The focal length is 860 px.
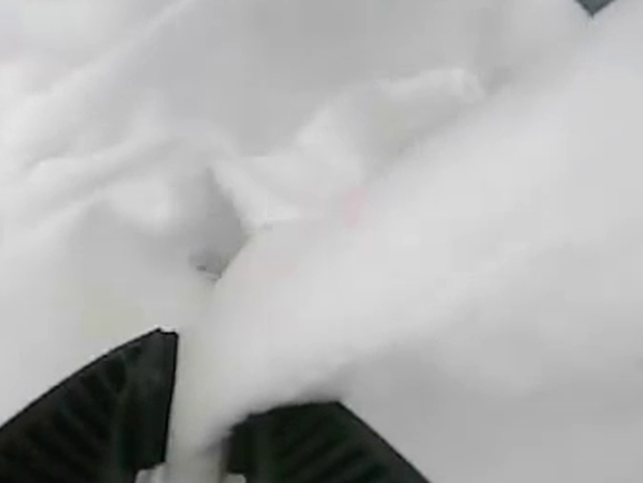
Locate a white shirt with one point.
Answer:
(390, 199)

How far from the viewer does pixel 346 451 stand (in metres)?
0.105

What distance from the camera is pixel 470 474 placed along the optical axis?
145mm

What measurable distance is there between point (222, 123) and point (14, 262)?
0.128 ft

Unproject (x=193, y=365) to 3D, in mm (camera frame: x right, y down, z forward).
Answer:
(-18, 17, 120)

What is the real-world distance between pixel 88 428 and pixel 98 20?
6.3cm

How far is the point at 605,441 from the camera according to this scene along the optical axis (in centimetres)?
15.2

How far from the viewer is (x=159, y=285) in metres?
0.133

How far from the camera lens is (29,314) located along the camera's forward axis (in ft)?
0.434

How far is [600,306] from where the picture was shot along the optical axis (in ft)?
0.459

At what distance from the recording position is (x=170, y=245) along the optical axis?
0.132 meters

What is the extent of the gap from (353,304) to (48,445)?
0.046 meters

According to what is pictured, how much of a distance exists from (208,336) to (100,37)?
0.162 feet

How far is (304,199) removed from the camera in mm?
132

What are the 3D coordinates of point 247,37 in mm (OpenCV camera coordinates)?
(-11, -31, 131)

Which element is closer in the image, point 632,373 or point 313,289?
point 313,289
